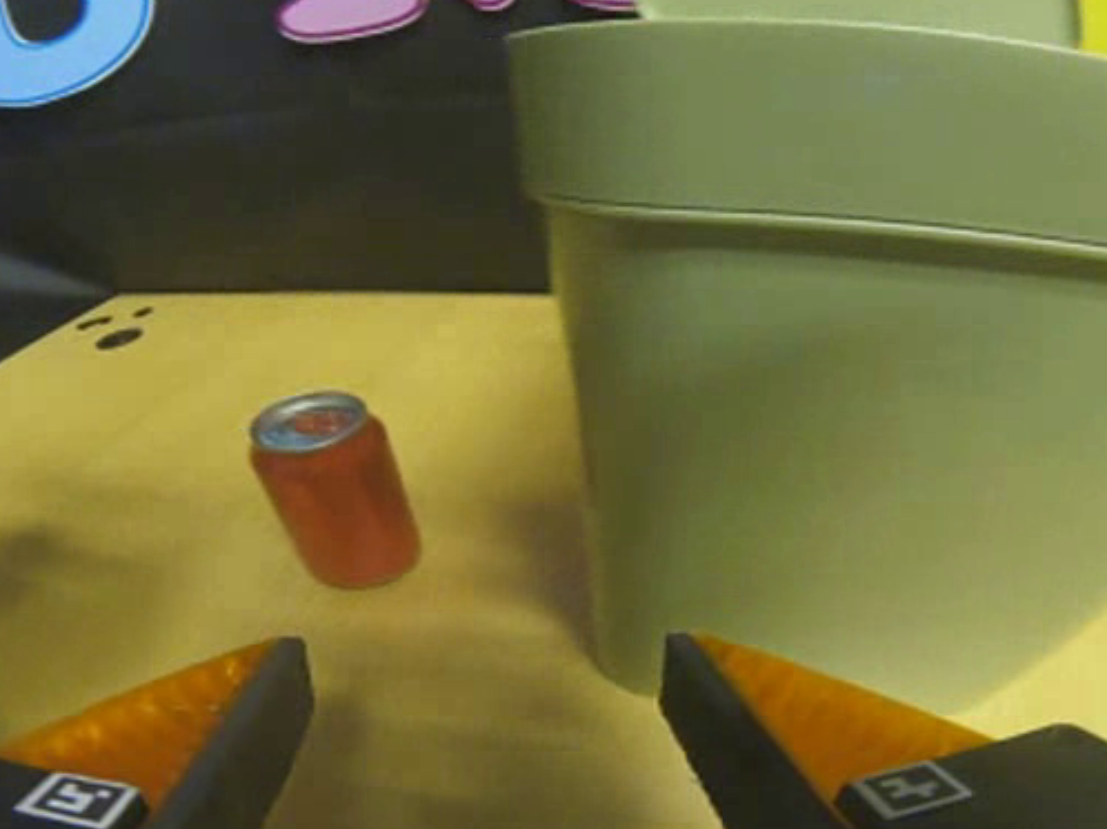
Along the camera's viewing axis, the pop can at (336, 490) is 33.5 cm out.
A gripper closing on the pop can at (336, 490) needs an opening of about 6.8 cm.
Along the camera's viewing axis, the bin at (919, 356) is 13.2 cm out.
